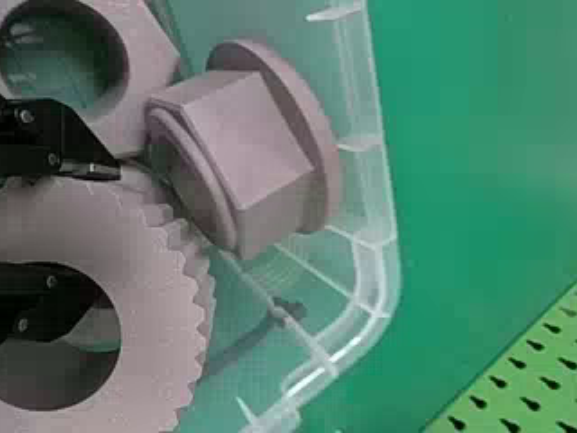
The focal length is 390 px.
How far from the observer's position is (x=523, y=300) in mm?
637

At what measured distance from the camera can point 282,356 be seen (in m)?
0.197

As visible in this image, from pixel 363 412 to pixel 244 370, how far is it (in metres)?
0.349

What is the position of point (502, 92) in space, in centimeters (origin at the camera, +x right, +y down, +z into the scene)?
(23.6, -13.7, 43.7)

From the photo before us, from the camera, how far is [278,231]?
0.169 metres

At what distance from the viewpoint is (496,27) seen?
1.313ft

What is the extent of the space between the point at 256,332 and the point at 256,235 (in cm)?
7.8

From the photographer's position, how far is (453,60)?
0.381 metres

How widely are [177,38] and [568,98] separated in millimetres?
522

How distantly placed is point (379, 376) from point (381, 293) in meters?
0.339

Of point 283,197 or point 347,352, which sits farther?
point 347,352

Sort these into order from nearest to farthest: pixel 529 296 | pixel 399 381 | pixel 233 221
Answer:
pixel 233 221 → pixel 399 381 → pixel 529 296

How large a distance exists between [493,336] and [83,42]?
0.662 m

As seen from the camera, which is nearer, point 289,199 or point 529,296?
point 289,199

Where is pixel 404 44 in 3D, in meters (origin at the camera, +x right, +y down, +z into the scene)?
(0.101, -0.150, 0.342)

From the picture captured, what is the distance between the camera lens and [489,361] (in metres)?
0.639

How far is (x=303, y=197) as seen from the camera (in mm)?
166

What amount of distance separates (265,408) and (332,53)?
0.151 metres

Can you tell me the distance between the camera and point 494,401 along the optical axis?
23.36 inches

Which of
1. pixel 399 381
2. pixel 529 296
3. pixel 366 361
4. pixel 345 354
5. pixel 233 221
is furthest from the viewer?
pixel 529 296

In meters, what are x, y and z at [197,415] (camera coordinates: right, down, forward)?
(-0.043, 0.095, 0.182)

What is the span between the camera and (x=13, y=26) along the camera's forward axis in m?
0.185
